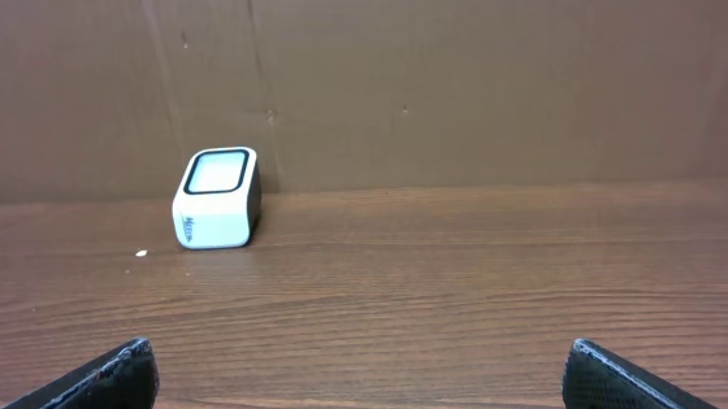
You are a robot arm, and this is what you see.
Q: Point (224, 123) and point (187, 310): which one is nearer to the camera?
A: Point (187, 310)
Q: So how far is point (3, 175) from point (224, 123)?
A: ~394 millimeters
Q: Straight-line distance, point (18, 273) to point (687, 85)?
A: ~871 millimeters
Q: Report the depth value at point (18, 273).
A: ~482 millimeters
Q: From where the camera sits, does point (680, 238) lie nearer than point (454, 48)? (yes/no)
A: Yes
